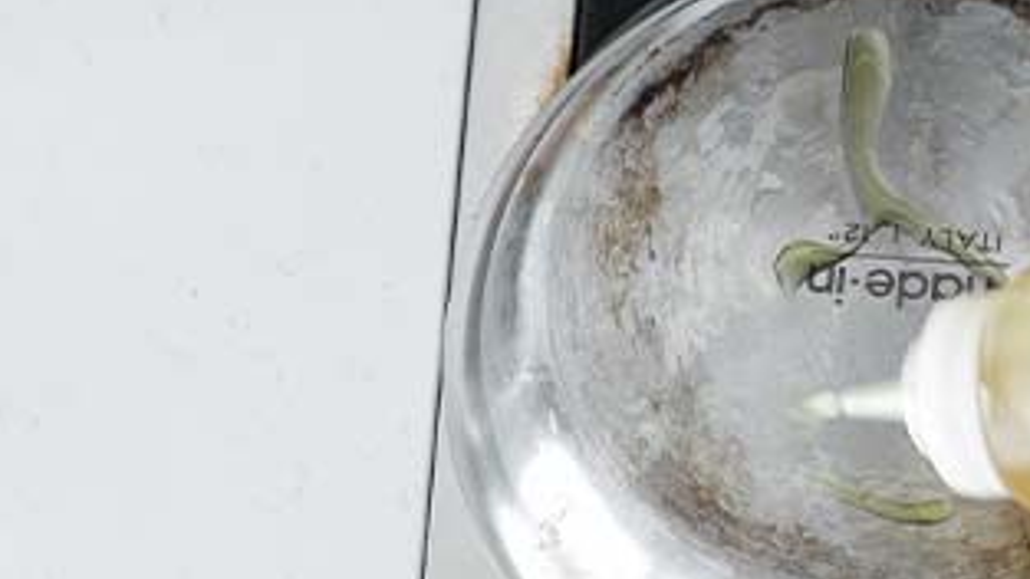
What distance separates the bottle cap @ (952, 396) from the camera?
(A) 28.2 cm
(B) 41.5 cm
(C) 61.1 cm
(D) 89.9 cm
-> (D)
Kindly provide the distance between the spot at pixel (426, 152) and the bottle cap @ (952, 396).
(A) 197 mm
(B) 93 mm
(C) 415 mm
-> (C)
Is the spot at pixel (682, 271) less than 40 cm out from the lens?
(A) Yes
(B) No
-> (B)
